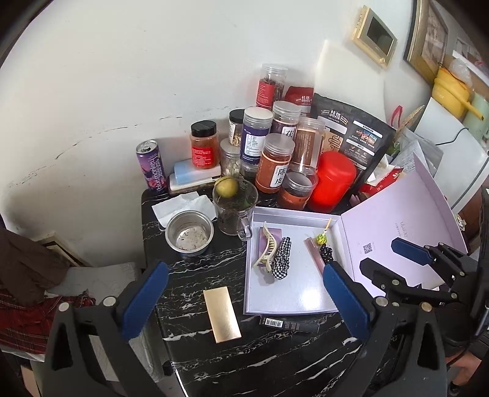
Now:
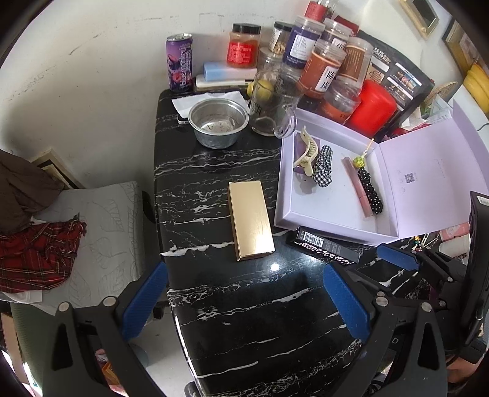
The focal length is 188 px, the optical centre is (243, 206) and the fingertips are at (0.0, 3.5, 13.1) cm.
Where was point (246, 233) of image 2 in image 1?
[219, 326]
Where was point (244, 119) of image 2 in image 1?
[210, 229]
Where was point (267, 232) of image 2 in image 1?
[234, 324]
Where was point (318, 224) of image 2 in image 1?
[278, 310]
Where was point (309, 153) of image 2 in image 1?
[268, 250]
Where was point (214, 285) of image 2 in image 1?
[203, 358]
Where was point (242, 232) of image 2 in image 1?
[216, 326]
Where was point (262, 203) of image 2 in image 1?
[229, 304]
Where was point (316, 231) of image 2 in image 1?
[277, 315]
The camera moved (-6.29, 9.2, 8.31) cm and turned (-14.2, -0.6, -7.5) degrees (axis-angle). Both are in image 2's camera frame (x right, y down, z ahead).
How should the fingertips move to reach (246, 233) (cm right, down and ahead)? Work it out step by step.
Match in image 1: (219, 326)
Lens distortion: too large to triangulate
Depth by eye: about 22.6 cm
Right of the camera = (x - centre x) * depth / focal length = (246 - 243) * 22.6 / 188 = 0.4 cm
Down from the camera = (y - centre y) * depth / focal length = (233 - 206) * 22.6 / 188 = 3.2 cm
From the fingertips = (right, down, depth) - fingertips = (0.4, 3.2, 22.6) - (0.0, 3.5, 13.1) = (0.4, -0.3, 9.5) cm
Is that point where the fingertips would close? no
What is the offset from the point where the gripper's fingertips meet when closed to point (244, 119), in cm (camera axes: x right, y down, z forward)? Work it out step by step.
Match in image 1: (210, 229)
Lens distortion: too large to triangulate
Depth by eye: about 28.6 cm
Right of the camera: about 0.1 cm
Down from the camera: about -14.4 cm
From the fingertips = (right, down, depth) - fingertips = (0.1, -14.4, 28.6) - (0.0, 3.5, 13.1) = (0.1, -17.9, 15.5) cm
Is that point where the fingertips would close? no
